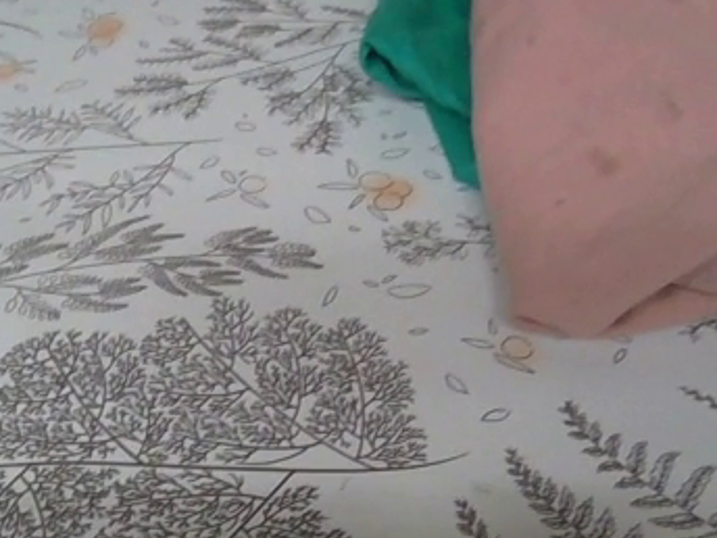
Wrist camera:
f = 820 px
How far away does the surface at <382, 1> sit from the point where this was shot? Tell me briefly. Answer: 285 mm or so.
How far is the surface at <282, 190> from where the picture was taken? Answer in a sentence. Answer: The surface at <282, 190> sits about 249 mm away.
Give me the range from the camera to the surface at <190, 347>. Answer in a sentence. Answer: It's 206 mm away.
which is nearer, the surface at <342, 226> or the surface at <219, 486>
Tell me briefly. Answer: Should be the surface at <219, 486>.
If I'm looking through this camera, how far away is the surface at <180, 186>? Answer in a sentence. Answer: Its depth is about 249 mm.
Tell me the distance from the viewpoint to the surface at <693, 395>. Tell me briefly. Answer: Looks like 201 mm.
